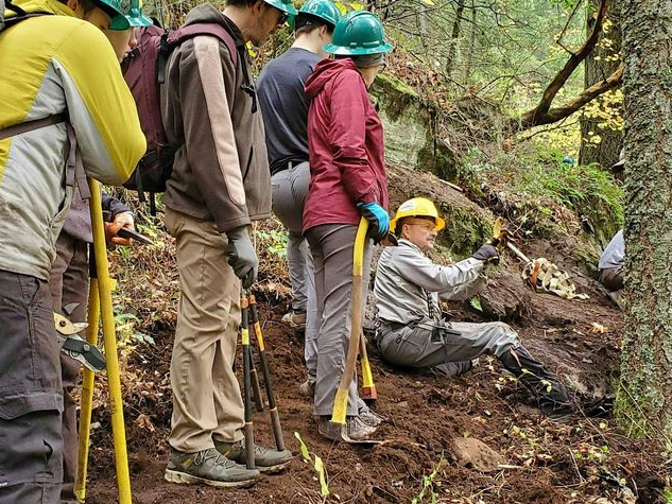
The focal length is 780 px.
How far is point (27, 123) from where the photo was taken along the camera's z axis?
2435mm

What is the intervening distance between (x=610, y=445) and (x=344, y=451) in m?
1.86

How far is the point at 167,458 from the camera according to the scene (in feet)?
14.5

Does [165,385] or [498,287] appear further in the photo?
[498,287]

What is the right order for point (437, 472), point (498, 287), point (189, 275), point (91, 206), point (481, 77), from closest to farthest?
point (91, 206) < point (189, 275) < point (437, 472) < point (498, 287) < point (481, 77)

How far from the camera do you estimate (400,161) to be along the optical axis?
32.0 feet

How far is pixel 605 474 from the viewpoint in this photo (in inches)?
189

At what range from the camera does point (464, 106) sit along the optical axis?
38.2 ft

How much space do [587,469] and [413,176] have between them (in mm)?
5062

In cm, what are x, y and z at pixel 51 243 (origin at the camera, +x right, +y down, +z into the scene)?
(-95, -3, 254)

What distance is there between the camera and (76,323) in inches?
136

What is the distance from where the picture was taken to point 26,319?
2.39 m

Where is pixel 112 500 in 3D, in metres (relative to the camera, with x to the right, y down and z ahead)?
(-1.15, 1.28, 3.90)

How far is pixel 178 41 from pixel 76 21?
1.36 metres

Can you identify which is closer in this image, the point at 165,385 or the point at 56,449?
the point at 56,449

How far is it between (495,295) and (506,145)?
3850mm

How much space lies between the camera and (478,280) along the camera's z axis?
6070mm

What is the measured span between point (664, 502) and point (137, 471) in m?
3.03

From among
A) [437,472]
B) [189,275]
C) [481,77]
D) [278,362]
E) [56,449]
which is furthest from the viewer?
[481,77]

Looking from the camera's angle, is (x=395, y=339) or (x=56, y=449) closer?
(x=56, y=449)

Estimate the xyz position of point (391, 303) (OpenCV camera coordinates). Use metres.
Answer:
(0.45, 0.43, 6.49)

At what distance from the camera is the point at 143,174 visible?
4038mm

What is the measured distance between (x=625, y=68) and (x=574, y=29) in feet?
43.7
